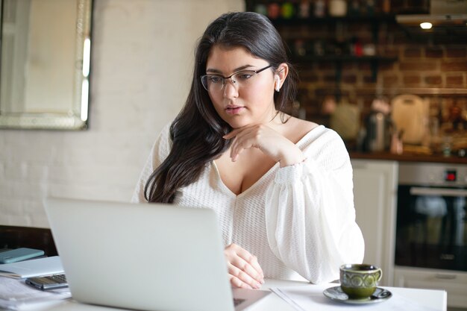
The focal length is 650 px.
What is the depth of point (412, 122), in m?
4.160
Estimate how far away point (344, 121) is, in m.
4.266
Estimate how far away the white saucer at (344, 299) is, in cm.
128.1
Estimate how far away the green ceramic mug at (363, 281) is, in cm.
124.5
